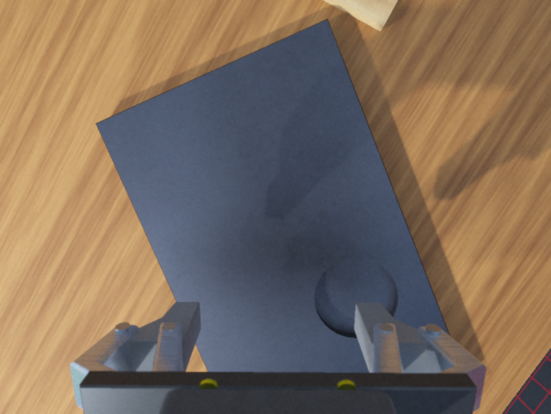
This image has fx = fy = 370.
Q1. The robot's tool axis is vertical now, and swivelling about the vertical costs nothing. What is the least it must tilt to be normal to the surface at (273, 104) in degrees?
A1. 0

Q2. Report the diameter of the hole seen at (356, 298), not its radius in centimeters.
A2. 3.8

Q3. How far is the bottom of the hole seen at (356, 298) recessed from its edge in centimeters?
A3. 0.5

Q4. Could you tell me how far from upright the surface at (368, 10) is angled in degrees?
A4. 89

